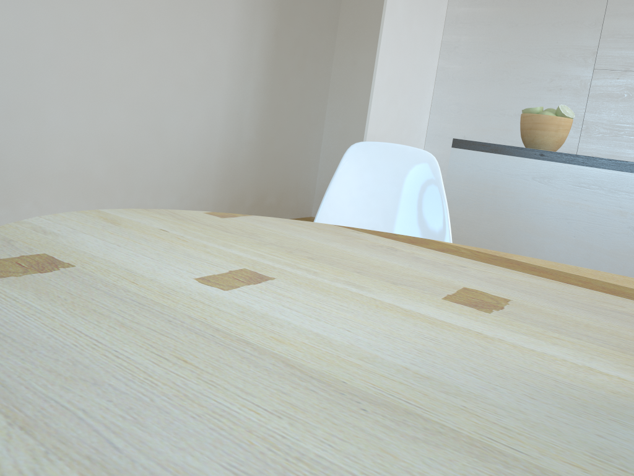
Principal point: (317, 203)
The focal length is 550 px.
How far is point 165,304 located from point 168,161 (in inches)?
141

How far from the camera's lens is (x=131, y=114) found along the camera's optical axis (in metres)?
3.63

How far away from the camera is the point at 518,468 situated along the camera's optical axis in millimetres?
337

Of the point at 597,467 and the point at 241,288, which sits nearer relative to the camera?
the point at 597,467

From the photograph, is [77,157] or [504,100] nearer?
[77,157]

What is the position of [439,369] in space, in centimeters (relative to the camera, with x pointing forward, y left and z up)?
(47, -10, -14)

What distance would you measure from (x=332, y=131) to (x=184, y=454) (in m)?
5.28

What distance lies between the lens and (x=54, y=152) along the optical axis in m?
3.23

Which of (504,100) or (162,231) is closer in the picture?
(162,231)

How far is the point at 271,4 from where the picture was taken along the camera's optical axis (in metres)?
4.55

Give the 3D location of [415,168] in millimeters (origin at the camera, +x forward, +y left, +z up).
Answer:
(1558, -281, 98)

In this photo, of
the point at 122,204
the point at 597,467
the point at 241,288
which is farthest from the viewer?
the point at 122,204

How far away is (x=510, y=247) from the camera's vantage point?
224cm

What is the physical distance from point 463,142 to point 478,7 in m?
2.18

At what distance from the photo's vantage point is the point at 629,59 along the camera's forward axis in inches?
139

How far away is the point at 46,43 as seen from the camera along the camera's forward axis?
10.1 ft

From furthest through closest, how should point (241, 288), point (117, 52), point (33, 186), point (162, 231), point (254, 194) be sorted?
point (254, 194), point (117, 52), point (33, 186), point (162, 231), point (241, 288)

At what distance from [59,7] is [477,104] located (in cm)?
286

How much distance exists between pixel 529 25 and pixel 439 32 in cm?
64

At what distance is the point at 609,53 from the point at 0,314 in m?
3.97

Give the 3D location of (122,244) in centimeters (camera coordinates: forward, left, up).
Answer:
(73, 26, -5)

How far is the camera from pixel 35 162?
10.3 ft

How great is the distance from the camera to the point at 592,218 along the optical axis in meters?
2.07
